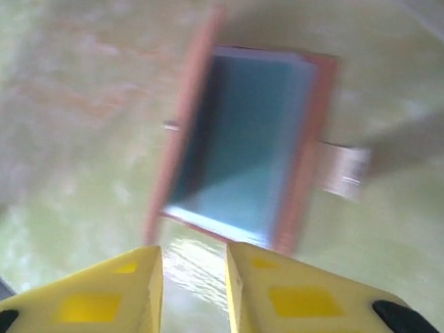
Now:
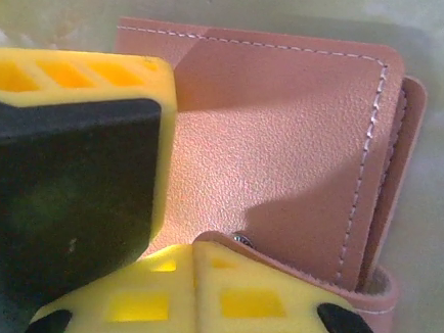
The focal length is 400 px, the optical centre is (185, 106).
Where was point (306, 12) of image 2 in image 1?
[285, 33]
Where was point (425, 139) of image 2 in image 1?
[335, 84]
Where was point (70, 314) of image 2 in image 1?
on the gripper
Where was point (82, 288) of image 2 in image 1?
on the gripper
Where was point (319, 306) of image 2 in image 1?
on the gripper
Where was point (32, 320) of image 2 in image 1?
on the gripper
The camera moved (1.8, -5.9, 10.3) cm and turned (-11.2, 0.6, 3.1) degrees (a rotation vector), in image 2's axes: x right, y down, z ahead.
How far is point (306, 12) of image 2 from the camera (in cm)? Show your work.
Match in image 1: (285, 33)
Lens distortion: small
Corrected for the turn = (285, 33) rotated by (11.2, -0.6, -3.1) degrees = (280, -57)
Shift in y = -57 − 12 = -69 px
Pixels from centre = -57 − 106 = -163 px
Depth = (focal length × move down − pixels from centre × move ahead) / shift = (400 × (-5.9) − (-163) × 10.3) / (-69) = (-2360 − (-1678.9)) / (-69) = -681.1 / (-69) = 9.9 cm
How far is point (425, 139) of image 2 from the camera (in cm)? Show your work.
Match in image 1: (335, 84)
Lens distortion: small
Corrected for the turn = (335, 84) rotated by (11.2, -0.6, -3.1) degrees = (331, -4)
Shift in y = -4 − 139 = -143 px
Pixels from centre = -4 − 106 = -110 px
Depth = (focal length × move down − pixels from centre × move ahead) / shift = (400 × (-5.9) − (-110) × 10.3) / (-143) = (-2360 − (-1133)) / (-143) = -1227 / (-143) = 8.6 cm
